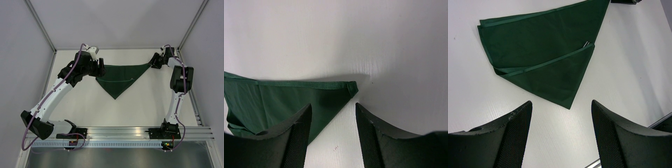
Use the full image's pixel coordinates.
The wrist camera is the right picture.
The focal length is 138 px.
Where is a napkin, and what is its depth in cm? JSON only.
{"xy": [542, 52], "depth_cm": 42.1}
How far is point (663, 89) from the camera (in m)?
0.551
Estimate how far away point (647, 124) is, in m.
0.517
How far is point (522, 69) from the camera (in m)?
0.400
